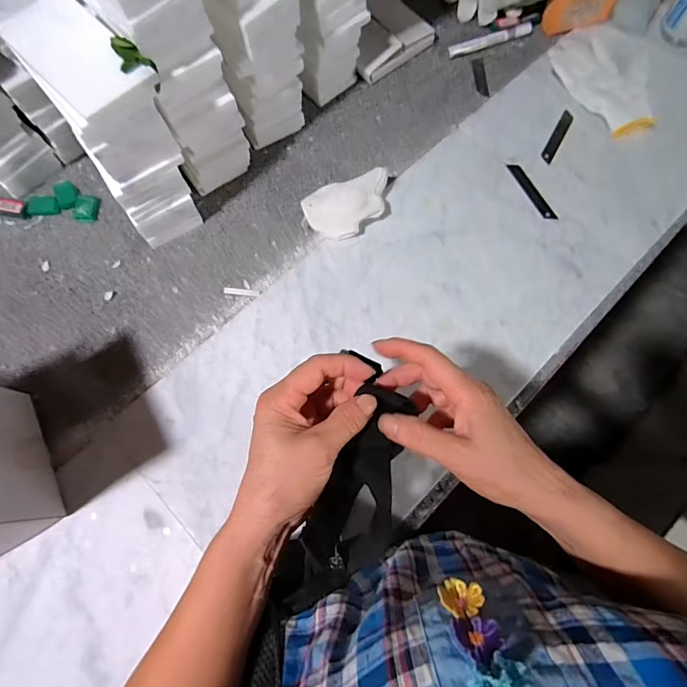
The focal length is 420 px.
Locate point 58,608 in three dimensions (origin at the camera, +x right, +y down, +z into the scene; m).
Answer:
(-0.289, 0.268, 0.428)

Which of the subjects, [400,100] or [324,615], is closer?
[324,615]

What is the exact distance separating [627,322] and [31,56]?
5.439 feet

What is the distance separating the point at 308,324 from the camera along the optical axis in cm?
52.0

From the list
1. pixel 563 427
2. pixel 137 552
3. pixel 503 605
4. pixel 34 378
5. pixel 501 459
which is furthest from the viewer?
pixel 563 427

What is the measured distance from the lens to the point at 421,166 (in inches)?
23.52

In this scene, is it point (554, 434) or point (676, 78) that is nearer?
point (676, 78)

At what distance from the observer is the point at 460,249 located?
1.818 feet

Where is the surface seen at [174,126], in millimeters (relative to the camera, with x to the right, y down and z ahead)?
(-189, -243, 472)

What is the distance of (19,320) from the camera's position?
53.3 cm

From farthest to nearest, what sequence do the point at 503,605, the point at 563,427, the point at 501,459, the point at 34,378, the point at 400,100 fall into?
the point at 563,427
the point at 400,100
the point at 34,378
the point at 501,459
the point at 503,605

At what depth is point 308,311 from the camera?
52.6 centimetres

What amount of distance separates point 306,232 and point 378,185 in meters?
0.113

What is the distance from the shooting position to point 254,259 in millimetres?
556

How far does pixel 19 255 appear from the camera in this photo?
562mm

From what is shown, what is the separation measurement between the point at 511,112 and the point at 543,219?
0.618 feet

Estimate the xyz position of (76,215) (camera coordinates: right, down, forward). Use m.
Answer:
(-0.362, -0.173, 0.571)

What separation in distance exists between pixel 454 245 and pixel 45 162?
0.572 meters

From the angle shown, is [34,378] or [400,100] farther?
[400,100]

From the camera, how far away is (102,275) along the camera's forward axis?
1.810ft

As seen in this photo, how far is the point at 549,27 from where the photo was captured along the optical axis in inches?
26.72

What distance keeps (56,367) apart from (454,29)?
0.777 m

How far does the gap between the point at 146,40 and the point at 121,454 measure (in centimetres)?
41.7
